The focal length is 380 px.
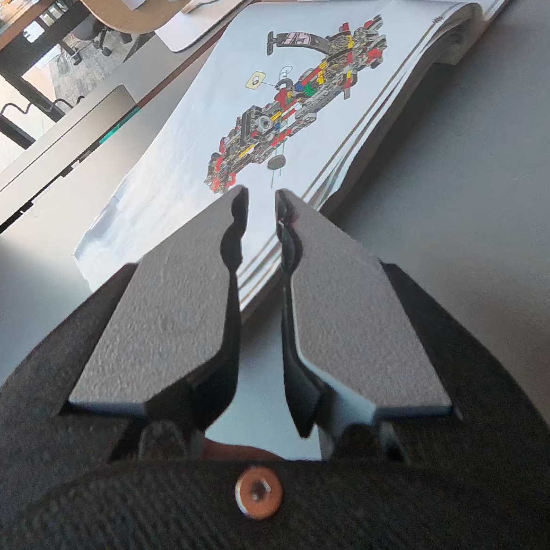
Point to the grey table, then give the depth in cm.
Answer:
(546, 215), 15.4 cm

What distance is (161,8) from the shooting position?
32.7 centimetres

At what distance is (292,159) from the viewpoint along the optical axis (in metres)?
0.212

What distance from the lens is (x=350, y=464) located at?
5.7cm

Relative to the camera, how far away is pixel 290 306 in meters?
0.085

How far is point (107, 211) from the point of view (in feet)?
1.004

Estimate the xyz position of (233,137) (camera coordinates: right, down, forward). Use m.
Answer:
(-0.029, -0.101, 0.259)

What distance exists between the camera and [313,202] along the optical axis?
0.192 meters

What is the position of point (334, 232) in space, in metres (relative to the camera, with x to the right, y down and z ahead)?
(0.016, -0.013, 0.106)

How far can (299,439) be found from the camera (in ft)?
0.536

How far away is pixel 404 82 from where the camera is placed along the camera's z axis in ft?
0.615

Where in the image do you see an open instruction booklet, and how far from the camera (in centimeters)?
[251,117], 25.4 centimeters
